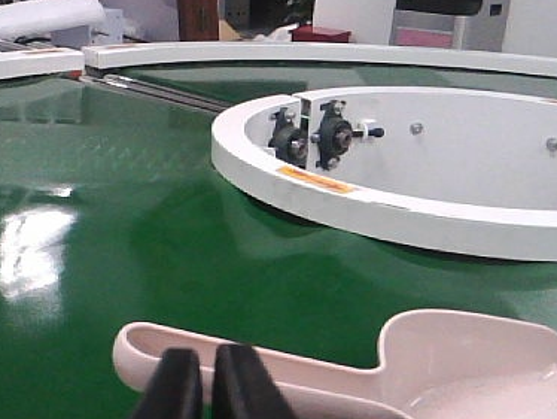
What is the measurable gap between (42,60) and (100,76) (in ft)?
0.35

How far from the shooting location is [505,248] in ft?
2.06

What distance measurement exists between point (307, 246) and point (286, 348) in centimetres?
16.9

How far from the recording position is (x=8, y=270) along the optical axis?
1.776 ft

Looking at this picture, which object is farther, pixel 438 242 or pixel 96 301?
pixel 438 242

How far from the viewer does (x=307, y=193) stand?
2.209ft

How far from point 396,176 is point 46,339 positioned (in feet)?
2.63

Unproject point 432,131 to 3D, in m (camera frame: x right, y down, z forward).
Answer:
(0.237, -0.120, 1.169)

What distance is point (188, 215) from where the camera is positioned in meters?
0.68

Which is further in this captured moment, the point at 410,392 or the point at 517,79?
the point at 517,79

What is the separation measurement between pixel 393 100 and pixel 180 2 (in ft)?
3.23

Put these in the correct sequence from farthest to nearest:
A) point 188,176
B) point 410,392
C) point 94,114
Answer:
1. point 94,114
2. point 188,176
3. point 410,392

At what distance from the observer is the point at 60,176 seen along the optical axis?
76.0 centimetres

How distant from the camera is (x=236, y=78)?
4.683ft

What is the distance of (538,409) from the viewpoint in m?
0.43

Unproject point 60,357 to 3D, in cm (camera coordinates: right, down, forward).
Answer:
(-13.3, 9.0, 43.9)

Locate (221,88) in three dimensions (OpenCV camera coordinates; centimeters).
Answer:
(-10.3, -21.7, 131.5)

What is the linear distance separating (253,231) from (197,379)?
558 mm

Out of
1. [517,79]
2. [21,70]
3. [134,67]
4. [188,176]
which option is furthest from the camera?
[517,79]

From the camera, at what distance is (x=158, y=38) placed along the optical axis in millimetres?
2055

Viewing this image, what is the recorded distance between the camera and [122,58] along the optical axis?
1.42 metres

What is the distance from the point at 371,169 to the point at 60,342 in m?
0.78

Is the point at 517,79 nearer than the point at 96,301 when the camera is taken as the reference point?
No
